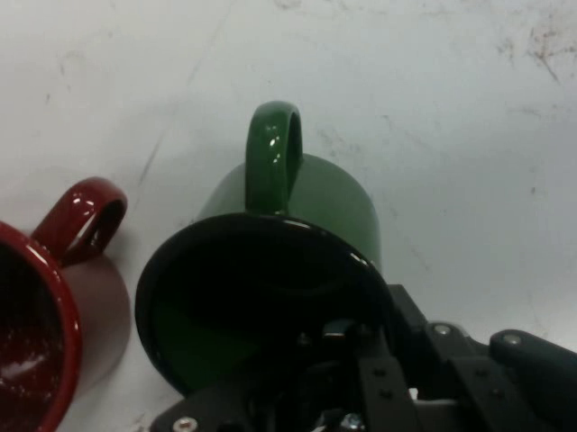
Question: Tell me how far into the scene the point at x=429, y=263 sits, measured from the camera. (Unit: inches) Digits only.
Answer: 11.1

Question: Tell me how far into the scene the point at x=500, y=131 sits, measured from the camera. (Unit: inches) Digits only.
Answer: 11.2

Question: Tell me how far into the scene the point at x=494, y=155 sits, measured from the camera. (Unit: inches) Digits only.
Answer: 11.1

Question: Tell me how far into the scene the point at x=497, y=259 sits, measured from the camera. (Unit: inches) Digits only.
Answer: 11.1

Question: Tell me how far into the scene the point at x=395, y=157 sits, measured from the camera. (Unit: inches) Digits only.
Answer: 11.1

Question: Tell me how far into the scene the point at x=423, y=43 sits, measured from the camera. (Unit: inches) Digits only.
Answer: 11.2

